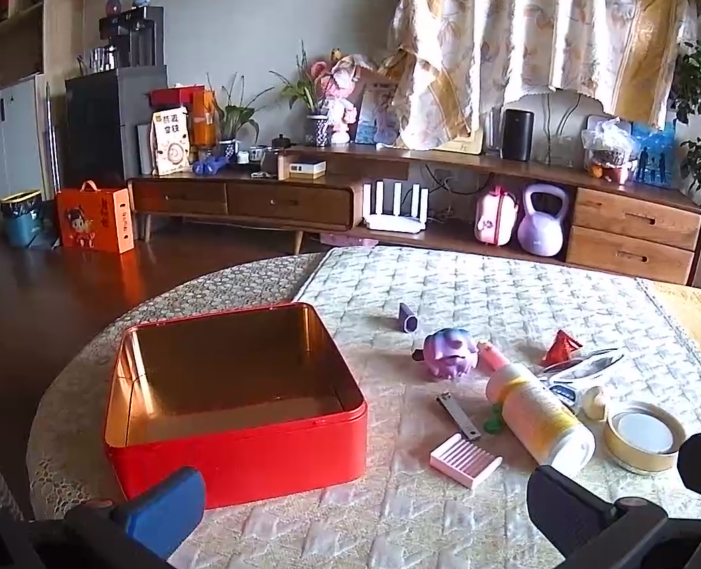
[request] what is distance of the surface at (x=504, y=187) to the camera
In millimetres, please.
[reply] 1903 mm
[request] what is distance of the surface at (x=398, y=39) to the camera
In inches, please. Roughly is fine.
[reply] 73 in
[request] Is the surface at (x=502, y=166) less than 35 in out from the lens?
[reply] no
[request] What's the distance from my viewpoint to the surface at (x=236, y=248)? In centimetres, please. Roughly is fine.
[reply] 230 cm
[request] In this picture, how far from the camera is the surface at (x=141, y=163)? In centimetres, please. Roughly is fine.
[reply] 232 cm
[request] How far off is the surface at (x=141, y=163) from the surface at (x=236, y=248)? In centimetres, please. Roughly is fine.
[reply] 68 cm
